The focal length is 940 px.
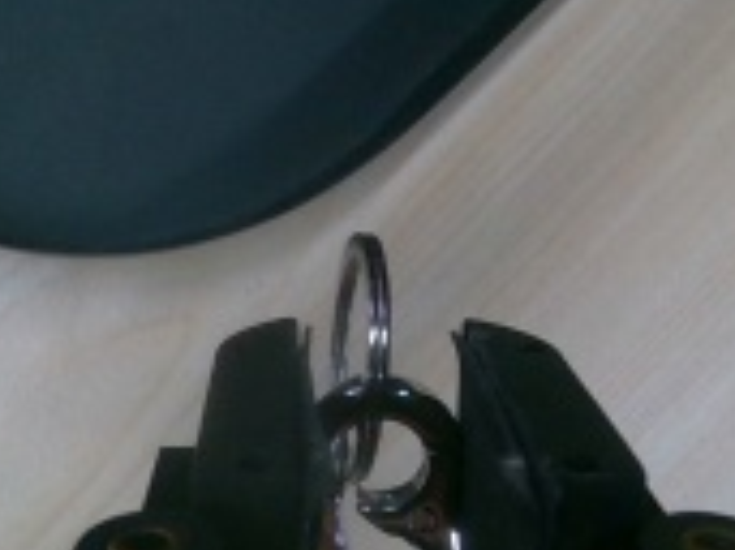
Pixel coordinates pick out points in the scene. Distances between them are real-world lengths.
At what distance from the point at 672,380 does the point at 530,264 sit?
0.043 meters

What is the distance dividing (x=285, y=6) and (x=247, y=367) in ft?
0.360

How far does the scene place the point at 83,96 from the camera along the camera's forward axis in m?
0.179

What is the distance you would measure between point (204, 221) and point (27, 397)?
0.160 feet

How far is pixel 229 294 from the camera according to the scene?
0.611 ft

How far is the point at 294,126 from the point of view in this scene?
190 millimetres

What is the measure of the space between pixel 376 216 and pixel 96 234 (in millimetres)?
56

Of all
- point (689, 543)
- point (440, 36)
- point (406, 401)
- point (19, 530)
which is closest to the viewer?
point (689, 543)

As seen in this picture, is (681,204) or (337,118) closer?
(337,118)

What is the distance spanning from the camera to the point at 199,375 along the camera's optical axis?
0.605 ft

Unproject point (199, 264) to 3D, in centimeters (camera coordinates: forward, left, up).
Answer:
(18.5, 3.4, 0.2)

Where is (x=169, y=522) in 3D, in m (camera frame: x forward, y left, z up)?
(0.073, 0.016, -0.020)

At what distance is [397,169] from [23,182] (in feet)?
0.244

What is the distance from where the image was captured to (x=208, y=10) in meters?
0.185

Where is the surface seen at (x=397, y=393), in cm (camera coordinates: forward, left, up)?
(10.3, -0.3, -1.3)

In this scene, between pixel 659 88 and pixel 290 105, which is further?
pixel 659 88

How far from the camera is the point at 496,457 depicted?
0.290 feet

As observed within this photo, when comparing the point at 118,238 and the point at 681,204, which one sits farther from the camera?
the point at 681,204

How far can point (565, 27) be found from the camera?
205mm

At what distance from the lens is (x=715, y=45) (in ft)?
0.705

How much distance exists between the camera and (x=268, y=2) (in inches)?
7.41

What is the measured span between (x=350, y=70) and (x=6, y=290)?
0.081 m

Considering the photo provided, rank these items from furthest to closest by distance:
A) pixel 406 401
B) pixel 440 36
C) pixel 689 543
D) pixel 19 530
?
pixel 440 36, pixel 19 530, pixel 406 401, pixel 689 543
